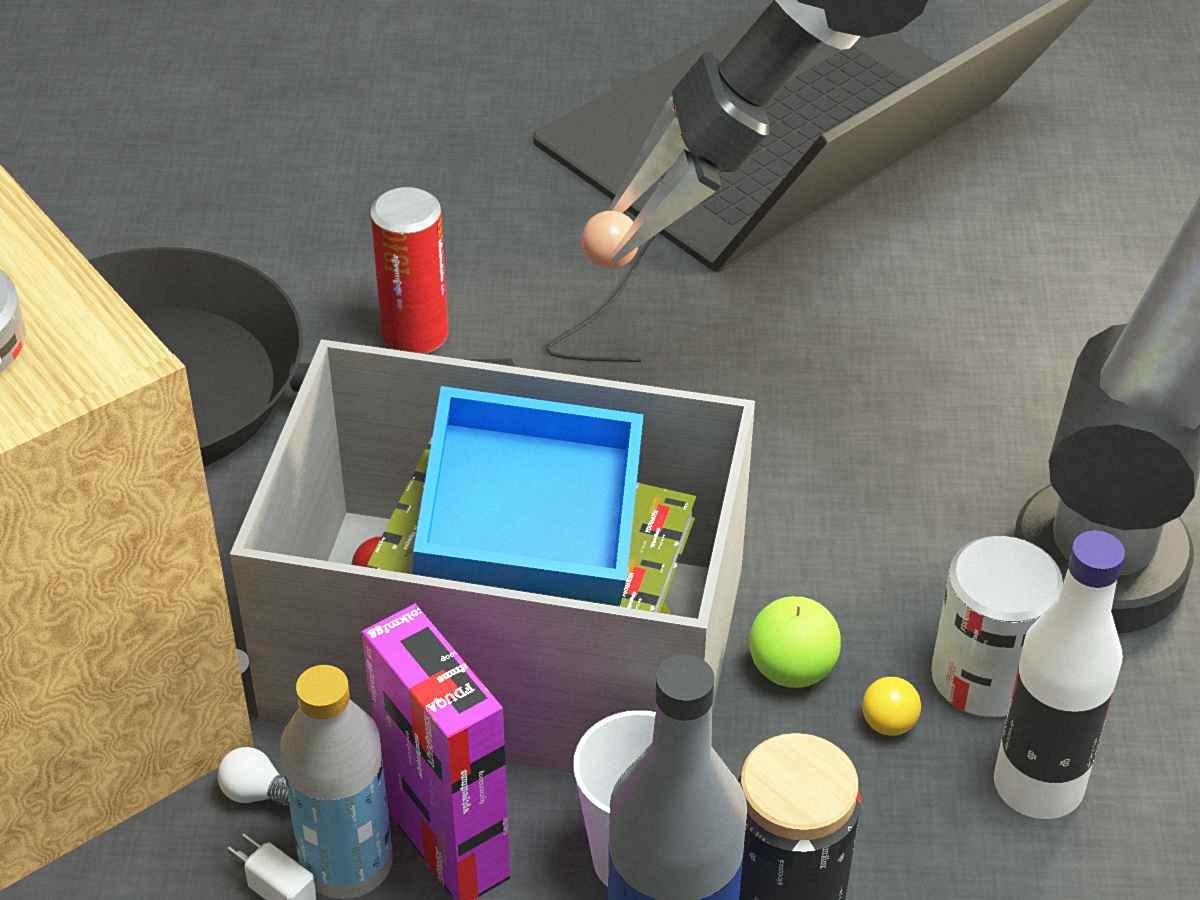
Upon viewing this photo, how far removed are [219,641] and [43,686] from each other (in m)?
0.12

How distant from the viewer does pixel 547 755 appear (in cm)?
142.8

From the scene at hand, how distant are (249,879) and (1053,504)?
2.059ft

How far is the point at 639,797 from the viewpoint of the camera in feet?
3.82

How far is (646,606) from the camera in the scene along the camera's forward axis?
1.38 meters

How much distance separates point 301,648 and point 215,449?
260 millimetres

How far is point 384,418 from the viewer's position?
1.51 metres

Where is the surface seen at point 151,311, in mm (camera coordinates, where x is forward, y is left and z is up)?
(1746, 362, 112)

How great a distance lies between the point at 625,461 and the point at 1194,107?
2.642 feet

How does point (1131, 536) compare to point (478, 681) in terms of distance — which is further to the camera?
point (1131, 536)

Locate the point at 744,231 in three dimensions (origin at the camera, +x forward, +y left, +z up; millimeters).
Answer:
(1726, -115, 175)

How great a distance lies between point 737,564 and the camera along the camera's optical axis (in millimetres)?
1509

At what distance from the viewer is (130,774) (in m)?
1.38

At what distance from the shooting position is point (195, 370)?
169.8cm

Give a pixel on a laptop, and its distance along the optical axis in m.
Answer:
(798,121), 1.912 m

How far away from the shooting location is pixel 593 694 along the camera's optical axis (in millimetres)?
1372

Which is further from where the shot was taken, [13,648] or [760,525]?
[760,525]
